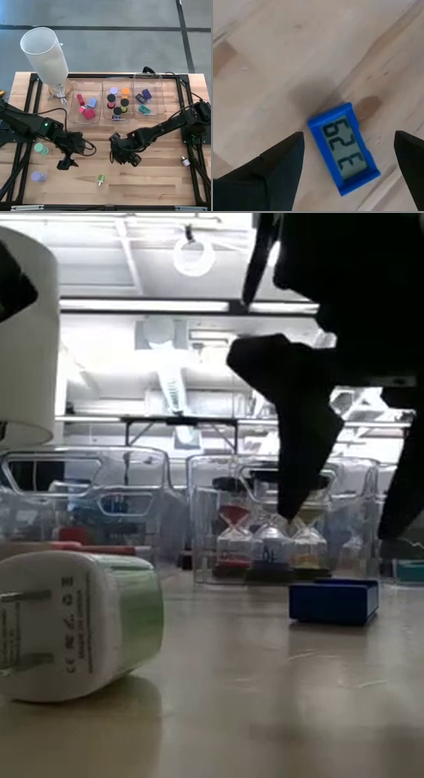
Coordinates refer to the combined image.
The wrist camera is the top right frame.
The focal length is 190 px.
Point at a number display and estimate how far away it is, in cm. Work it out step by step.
Position in the image: (343, 148)
Opposite edges: (327, 110), (362, 185)
Span in the image = sqrt((362 - 327)^2 + (185 - 110)^2) = 83 px
True span ≈ 6.2 cm
Distance from the camera = focal length * true span / span in the image = 190 * 6.2 / 83 = 14.2 cm
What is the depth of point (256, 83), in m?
0.138
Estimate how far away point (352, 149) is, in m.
0.143
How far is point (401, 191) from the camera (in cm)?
16.6
